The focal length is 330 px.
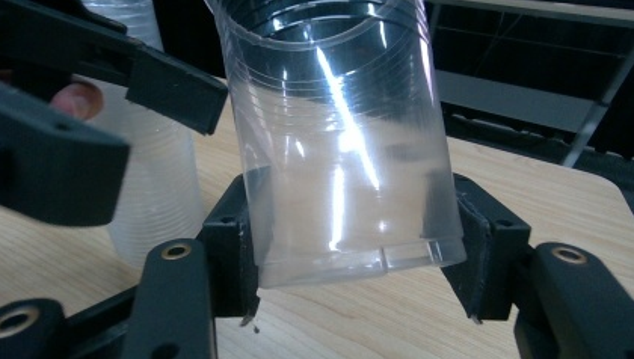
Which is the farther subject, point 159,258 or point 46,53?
point 46,53

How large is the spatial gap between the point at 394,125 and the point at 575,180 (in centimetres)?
45.3

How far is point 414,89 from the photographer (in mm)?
74

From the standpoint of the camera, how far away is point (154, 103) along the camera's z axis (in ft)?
0.454

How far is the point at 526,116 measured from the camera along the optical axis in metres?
1.510

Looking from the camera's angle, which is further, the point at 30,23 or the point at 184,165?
the point at 184,165

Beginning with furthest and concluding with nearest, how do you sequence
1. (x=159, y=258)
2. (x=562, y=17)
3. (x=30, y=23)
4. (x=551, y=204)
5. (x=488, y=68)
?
(x=488, y=68) → (x=562, y=17) → (x=551, y=204) → (x=30, y=23) → (x=159, y=258)

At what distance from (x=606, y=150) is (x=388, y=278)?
2204 mm

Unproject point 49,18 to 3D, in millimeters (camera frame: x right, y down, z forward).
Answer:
(-94, -57, 114)

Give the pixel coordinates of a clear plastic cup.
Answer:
(344, 150)

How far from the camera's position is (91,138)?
64 mm

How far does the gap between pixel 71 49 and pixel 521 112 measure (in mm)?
1751

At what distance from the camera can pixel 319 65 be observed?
71 millimetres

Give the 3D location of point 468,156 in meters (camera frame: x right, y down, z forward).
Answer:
(0.203, -0.031, 0.438)

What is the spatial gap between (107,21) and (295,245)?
0.457 feet

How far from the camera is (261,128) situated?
7.5 centimetres

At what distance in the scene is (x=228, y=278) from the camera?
75mm

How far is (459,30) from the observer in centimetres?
148.9
